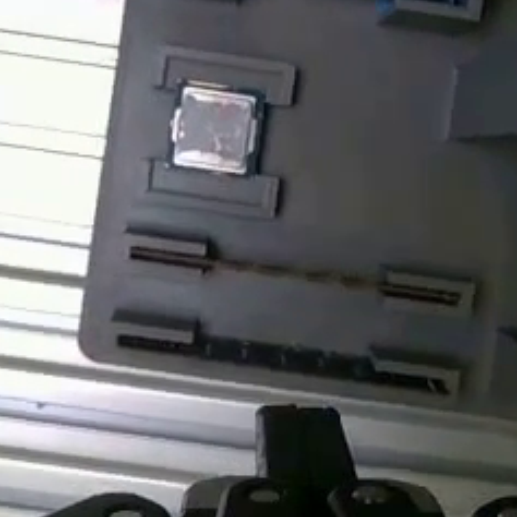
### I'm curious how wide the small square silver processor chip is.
0.036 m

